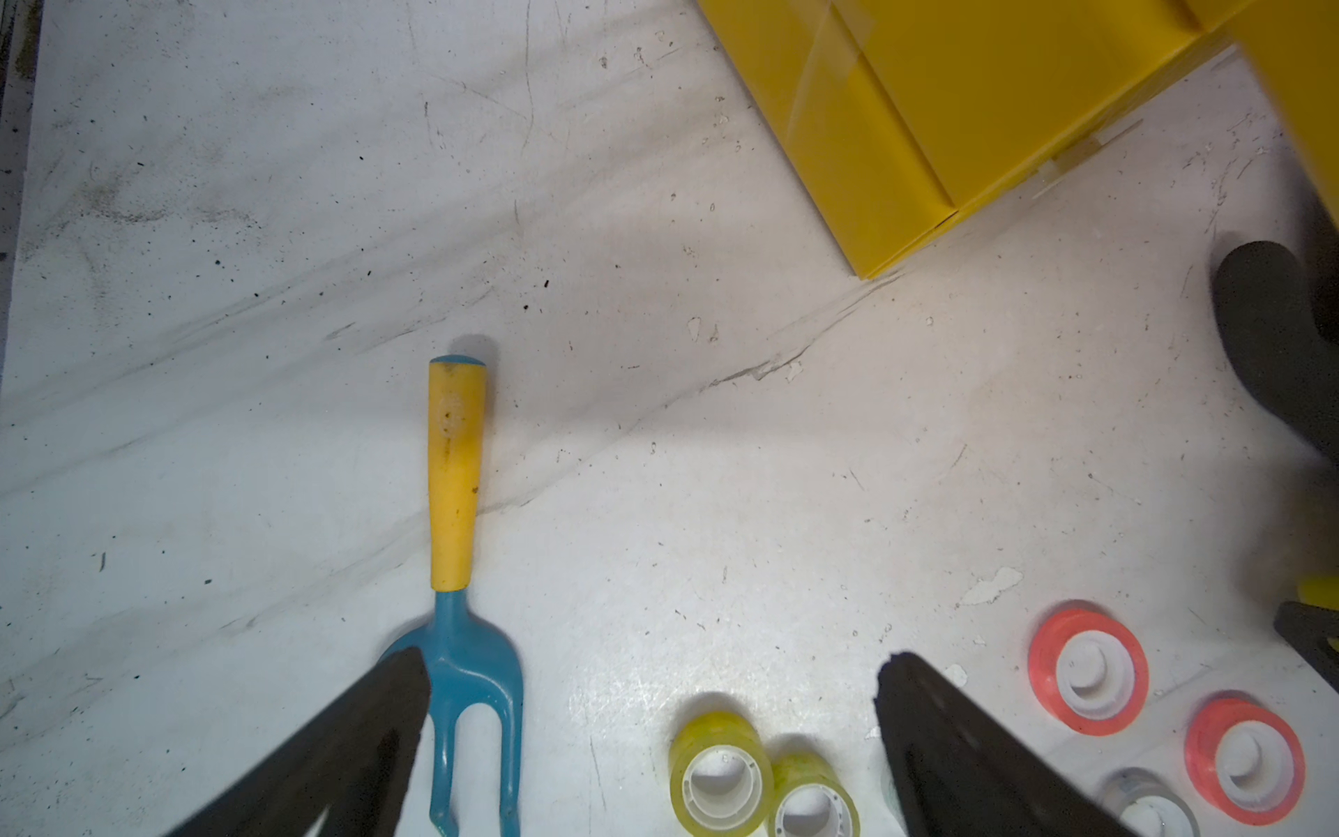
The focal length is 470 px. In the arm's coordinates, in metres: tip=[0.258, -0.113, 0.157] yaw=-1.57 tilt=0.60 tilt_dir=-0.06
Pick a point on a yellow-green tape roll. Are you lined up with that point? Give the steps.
Yellow-green tape roll: pixel (816, 809)
Spot straight below the gripper: (647, 558)
Error right in the picture: about 0.082 m
Error up in the picture: about -0.113 m
Picture right, in the arm's axes = (cos(yaw), sin(yaw)) = (cos(-1.57), sin(-1.57)) = (0.001, -1.000)
Picture up, in the arm's axes = (-sin(yaw), cos(yaw)) = (1.000, 0.001)
Move = error right * picture right + error up * picture up = 0.082 * (0.001, -1.000) + (-0.113) * (1.000, 0.001) = (-0.113, -0.082) m
New position = tip + move = (0.258, -0.113) + (-0.113, -0.082) = (0.145, -0.195) m
Length of the move = sqrt((-0.113)^2 + (-0.082)^2) = 0.140 m
Lined up (within 0.02 m)? 0.140 >= 0.02, so no
